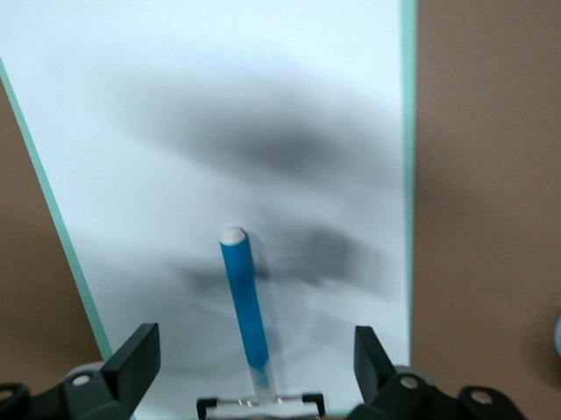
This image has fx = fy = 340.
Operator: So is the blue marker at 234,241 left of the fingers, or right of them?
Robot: left
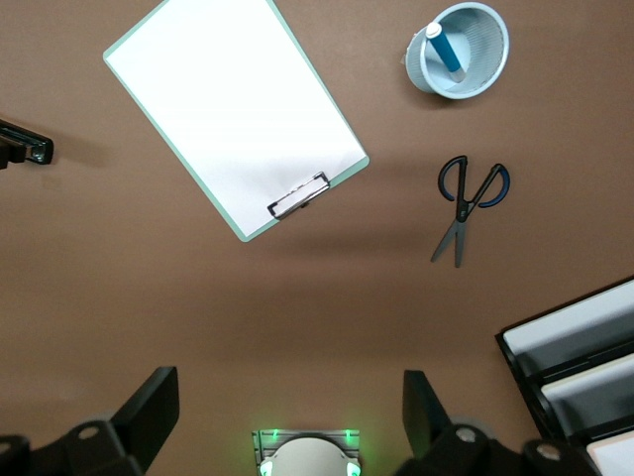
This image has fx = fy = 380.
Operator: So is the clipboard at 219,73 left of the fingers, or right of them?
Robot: left
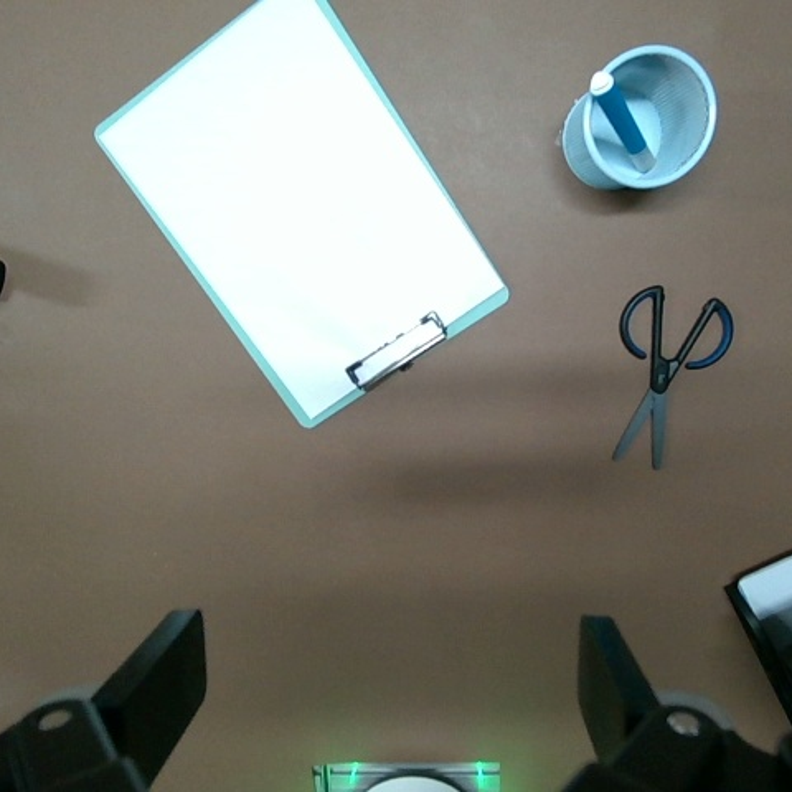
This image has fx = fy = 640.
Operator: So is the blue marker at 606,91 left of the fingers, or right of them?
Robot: right
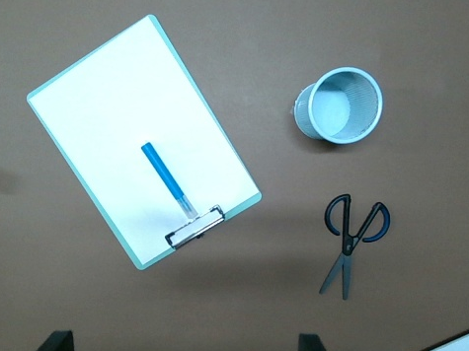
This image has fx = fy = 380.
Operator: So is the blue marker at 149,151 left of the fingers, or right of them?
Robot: left
